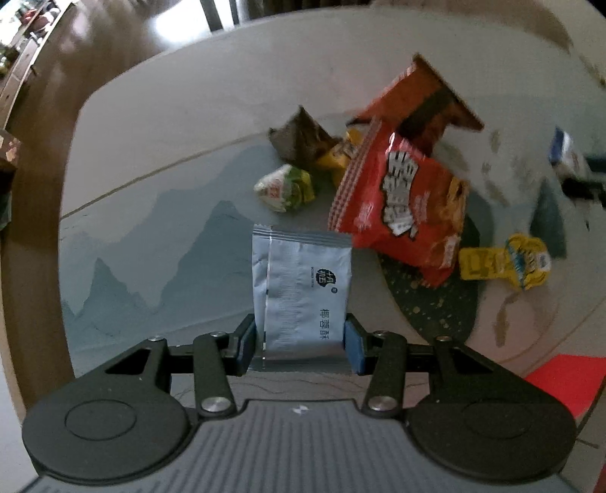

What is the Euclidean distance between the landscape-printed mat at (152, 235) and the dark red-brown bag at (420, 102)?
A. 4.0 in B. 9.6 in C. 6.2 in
B.
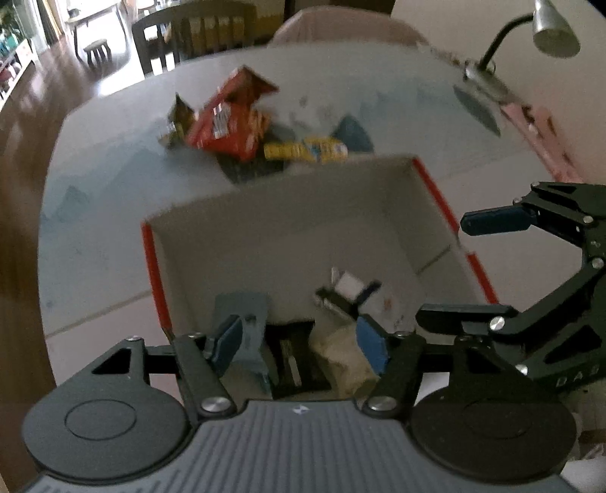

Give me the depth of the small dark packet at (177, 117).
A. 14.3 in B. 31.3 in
A.
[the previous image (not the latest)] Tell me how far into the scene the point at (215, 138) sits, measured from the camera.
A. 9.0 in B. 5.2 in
A.
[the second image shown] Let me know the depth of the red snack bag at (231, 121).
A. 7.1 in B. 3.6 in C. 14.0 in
C.
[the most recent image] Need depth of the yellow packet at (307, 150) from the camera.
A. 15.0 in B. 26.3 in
A.
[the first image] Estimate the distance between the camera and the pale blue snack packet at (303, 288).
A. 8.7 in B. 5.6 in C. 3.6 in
B.
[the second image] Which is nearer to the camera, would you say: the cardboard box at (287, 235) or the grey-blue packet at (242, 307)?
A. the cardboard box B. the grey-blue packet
B.
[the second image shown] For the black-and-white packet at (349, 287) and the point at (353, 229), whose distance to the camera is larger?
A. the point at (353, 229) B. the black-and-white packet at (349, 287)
A.
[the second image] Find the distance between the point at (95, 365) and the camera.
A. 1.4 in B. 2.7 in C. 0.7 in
B.
